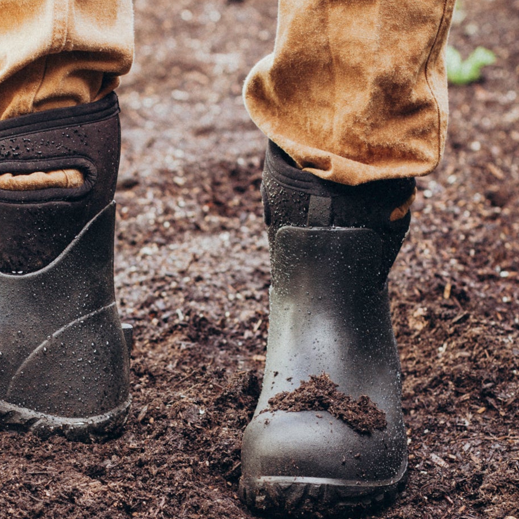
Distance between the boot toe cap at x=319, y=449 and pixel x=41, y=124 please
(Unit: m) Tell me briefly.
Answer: Estimated: 0.292 m.
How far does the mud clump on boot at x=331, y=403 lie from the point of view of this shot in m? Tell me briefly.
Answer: 0.970 m or so.
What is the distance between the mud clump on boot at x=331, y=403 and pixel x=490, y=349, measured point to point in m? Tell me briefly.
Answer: Roughly 0.235 m in a straight line.
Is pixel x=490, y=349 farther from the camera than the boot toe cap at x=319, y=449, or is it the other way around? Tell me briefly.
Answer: Pixel x=490, y=349.
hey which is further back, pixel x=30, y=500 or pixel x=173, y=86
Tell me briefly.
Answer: Pixel x=173, y=86 sits farther back.
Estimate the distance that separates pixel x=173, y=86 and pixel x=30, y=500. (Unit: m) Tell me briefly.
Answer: It comes to 0.958 m.
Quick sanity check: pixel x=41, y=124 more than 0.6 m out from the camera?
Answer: Yep
